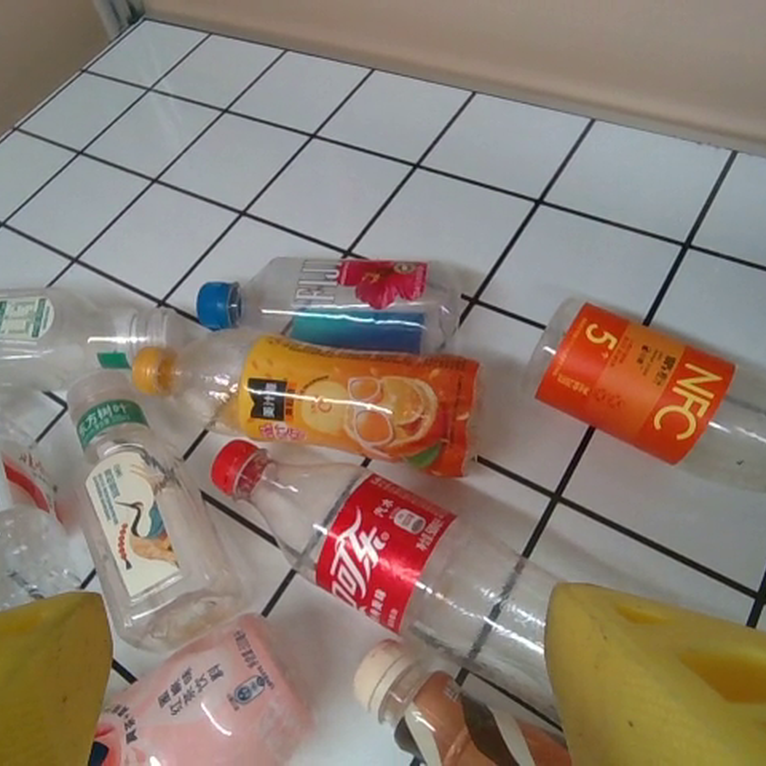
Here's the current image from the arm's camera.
Of the red-labelled bottle at (390, 567) and the orange juice bottle at (350, 399), which one is farther from the gripper's fingertips?
[A] the orange juice bottle [B] the red-labelled bottle
[A] the orange juice bottle
Toward the blue-capped bottle at (327, 294) in the image: is the red-labelled bottle at (390, 567) moved up or down?
[A] down [B] up
[B] up
To align with the stationary gripper, must the orange NFC bottle at (664, 391) move right?
[A] No [B] Yes
[A] No
With respect to the image's vertical axis, is the orange NFC bottle at (664, 391) displaced down or up from the red-labelled bottle at (390, 567)?
[A] down [B] up
[B] up
To place the blue-capped bottle at (327, 294) at the orange NFC bottle at (664, 391), which direction across the image would it travel, left or right?
[A] left [B] right
[B] right
